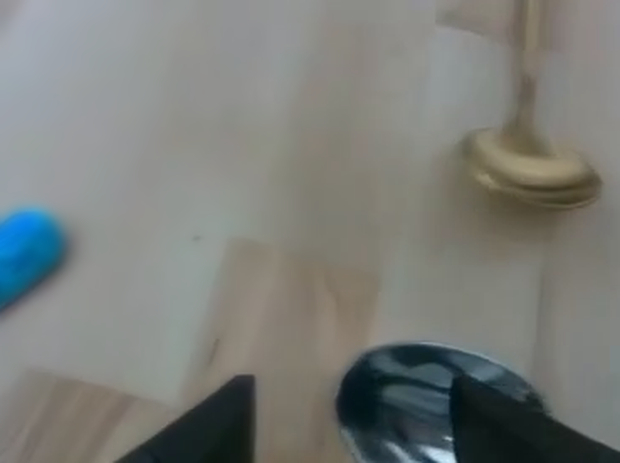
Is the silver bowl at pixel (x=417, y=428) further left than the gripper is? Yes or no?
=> No
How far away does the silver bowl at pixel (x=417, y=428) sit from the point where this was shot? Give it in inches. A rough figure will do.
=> 5
